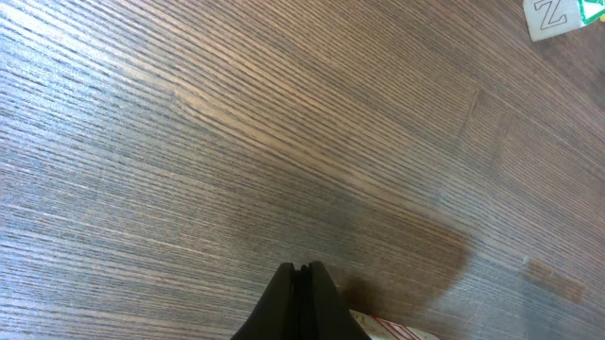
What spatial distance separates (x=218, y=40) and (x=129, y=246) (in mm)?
102

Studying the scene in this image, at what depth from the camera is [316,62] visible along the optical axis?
0.16 meters

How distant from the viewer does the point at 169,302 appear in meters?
0.14

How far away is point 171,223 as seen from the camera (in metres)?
0.14

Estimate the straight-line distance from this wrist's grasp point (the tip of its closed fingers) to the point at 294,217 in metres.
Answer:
0.07

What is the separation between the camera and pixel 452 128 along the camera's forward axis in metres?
0.20

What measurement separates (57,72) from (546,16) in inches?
11.10

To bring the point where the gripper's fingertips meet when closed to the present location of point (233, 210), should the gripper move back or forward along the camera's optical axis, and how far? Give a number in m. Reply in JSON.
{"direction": "forward", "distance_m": 0.054}

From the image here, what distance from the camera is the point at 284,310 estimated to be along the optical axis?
0.212ft

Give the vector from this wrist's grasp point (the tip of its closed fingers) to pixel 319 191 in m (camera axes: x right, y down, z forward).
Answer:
(0.010, -0.023, 0.071)

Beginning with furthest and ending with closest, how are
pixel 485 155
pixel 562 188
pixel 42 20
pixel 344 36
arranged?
1. pixel 562 188
2. pixel 485 155
3. pixel 344 36
4. pixel 42 20

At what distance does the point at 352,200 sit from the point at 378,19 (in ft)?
0.34

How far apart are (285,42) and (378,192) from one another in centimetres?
9.7

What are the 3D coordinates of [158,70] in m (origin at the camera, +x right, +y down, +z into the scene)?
(-0.064, -0.044, 0.134)

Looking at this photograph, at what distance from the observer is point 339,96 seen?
0.17 meters

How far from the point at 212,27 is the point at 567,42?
266 mm

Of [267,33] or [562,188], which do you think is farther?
[562,188]

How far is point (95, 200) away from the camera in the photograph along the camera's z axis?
128 millimetres

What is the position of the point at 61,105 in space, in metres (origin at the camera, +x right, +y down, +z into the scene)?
(-0.097, -0.026, 0.122)

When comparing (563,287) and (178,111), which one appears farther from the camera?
(563,287)

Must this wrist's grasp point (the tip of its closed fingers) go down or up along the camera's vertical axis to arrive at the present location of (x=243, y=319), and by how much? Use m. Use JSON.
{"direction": "down", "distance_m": 0.042}

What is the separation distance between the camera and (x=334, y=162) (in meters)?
0.17

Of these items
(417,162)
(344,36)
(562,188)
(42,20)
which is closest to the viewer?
(42,20)

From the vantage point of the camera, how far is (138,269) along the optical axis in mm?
136

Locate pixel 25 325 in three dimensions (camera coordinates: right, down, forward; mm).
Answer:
(-112, 63, 123)

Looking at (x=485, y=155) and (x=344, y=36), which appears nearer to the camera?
(x=344, y=36)

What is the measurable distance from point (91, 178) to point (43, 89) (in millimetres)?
39
